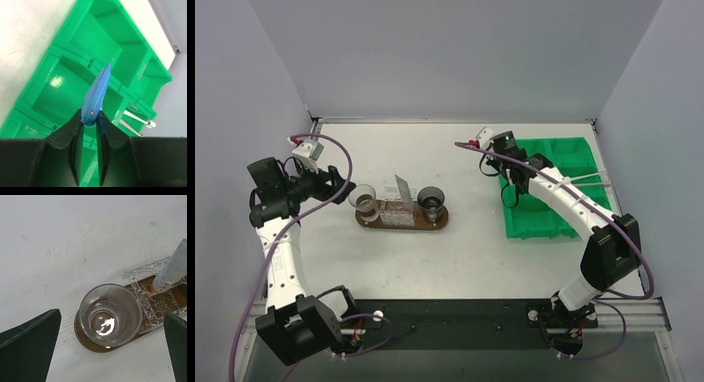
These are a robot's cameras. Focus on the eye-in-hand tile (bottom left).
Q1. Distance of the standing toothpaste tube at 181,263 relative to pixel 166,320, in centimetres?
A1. 14.9 cm

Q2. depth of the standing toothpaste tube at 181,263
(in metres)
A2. 0.258 m

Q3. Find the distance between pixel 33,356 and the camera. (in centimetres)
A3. 11.0 cm

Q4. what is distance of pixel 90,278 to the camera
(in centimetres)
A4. 41.0 cm

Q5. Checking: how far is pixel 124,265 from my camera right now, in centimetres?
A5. 42.5 cm

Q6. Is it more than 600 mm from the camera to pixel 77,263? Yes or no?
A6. No

